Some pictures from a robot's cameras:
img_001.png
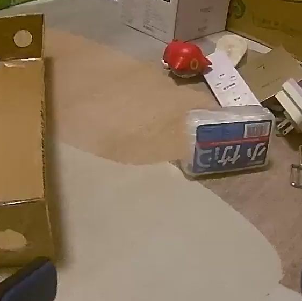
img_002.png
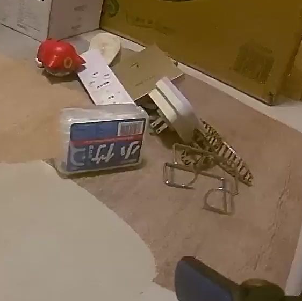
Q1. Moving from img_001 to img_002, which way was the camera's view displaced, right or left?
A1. right

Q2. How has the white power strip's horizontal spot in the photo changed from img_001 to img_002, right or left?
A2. left

